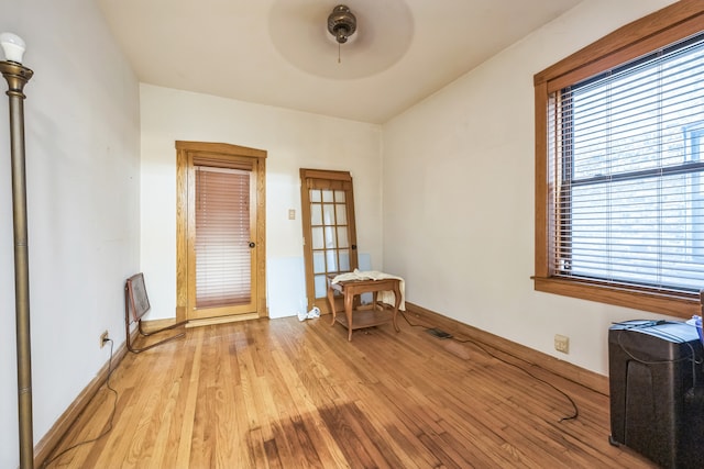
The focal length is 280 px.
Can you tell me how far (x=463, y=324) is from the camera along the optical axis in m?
2.96

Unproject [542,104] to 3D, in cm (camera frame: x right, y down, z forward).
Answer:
(152, -103, 222)

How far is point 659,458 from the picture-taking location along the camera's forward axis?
129 cm

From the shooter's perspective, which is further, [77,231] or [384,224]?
[384,224]

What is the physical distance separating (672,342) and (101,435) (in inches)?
114

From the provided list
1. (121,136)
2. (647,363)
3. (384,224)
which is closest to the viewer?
(647,363)

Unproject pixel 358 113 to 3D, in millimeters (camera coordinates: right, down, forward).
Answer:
(86, -1716, 3971)

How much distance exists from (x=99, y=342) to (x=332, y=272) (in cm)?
240

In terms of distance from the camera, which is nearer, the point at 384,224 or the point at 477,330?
the point at 477,330

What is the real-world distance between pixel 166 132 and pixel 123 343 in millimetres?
2259

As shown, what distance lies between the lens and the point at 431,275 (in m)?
3.43

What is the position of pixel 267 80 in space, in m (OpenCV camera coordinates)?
(-0.92, -1.68, 3.05)

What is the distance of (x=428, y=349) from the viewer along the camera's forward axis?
104 inches

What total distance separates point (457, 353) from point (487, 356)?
26 centimetres

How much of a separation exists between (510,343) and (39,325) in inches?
126

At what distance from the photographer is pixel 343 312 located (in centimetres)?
370

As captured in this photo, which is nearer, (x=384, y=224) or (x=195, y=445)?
(x=195, y=445)

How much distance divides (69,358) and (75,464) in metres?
0.58

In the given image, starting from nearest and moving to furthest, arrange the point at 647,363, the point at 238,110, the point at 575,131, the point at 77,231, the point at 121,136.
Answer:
the point at 647,363
the point at 77,231
the point at 575,131
the point at 121,136
the point at 238,110

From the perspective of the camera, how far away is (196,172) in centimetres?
334

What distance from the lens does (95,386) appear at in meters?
1.93

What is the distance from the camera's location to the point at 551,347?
2.20m

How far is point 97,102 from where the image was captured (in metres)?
2.05
